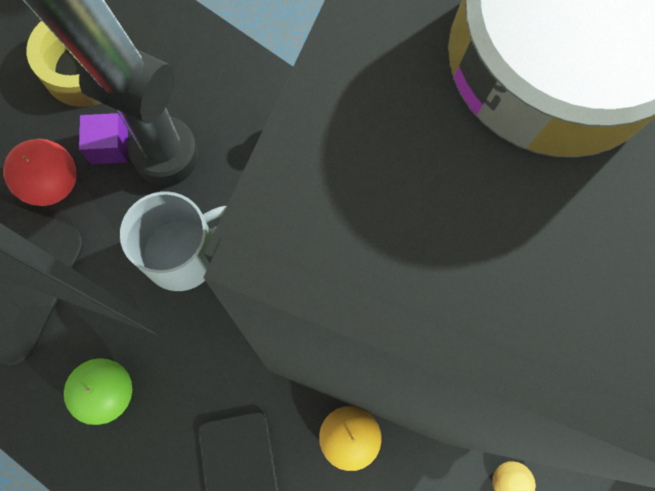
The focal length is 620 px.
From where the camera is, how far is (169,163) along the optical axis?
2.337ft

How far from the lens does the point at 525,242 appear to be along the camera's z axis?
0.23m

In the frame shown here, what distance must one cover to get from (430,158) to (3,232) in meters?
0.17

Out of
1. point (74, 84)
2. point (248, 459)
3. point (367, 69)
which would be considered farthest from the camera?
point (74, 84)

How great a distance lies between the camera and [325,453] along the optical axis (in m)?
0.63

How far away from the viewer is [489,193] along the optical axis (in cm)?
23.1

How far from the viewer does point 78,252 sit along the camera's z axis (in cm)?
70.8

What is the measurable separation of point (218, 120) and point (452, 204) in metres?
0.59

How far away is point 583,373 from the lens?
215 millimetres

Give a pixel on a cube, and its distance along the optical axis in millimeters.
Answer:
[103,139], 708 millimeters

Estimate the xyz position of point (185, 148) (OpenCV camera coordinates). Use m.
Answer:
(-0.166, -0.113, 0.718)

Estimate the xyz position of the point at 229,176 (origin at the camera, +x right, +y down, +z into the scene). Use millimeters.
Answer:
(-119, -84, 749)

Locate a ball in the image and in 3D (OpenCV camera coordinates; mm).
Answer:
(513, 481), at (189, 240, 633)

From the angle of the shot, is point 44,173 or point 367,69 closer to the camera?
point 367,69

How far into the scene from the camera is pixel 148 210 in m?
0.67

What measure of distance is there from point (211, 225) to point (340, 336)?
533mm

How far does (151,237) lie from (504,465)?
18.27 inches

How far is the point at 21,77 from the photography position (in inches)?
30.34

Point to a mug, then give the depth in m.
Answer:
(169, 239), 0.721 m

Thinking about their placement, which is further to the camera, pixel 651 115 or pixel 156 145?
pixel 156 145
